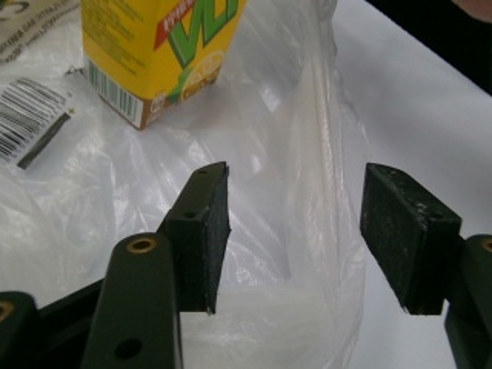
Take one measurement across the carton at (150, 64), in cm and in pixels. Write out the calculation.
Physical span: about 7.0 cm
Edge pixels: (85, 64), (222, 64)
Span in the image = 222 - 85 = 137 px
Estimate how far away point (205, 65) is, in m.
0.177
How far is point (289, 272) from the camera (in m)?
0.168
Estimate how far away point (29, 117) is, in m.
0.148
